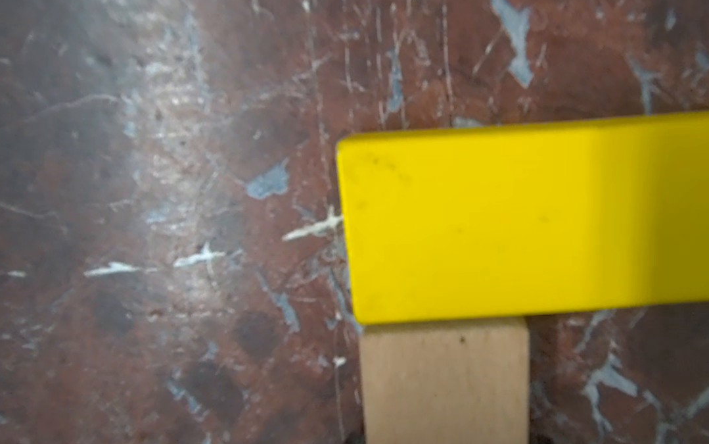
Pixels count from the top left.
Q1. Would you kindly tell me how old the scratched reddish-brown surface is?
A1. I'm sorry, but I can't tell its age from this photo.

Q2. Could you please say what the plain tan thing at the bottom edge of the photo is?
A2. It appears to be an unpainted wooden block.

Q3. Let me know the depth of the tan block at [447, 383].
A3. I'd say 8.0 cm.

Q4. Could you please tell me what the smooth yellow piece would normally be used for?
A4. It looks like a toy block, so it would normally be used for stacking and building things.

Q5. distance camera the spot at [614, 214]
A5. Its depth is about 6.7 cm.

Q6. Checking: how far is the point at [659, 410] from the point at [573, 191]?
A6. Around 5.8 cm, point to point.

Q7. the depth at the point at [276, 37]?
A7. About 8.4 cm from the camera.

